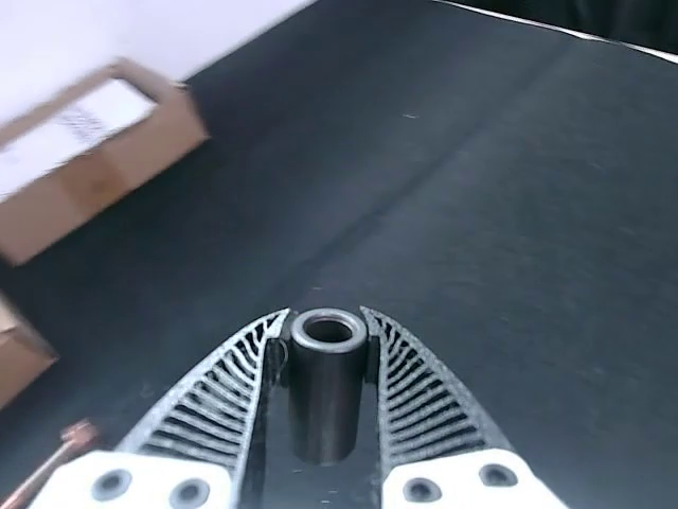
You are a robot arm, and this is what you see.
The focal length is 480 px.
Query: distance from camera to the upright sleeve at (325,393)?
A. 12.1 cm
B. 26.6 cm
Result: A.
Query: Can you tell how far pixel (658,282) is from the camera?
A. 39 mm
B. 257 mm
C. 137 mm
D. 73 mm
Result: B.
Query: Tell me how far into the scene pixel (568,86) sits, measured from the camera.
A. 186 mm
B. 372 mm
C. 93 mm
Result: B.
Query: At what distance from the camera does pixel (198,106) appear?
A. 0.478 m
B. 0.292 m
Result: A.
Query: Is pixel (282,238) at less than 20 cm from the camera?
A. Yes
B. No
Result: B.
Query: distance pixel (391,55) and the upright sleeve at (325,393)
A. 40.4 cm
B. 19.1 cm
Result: A.
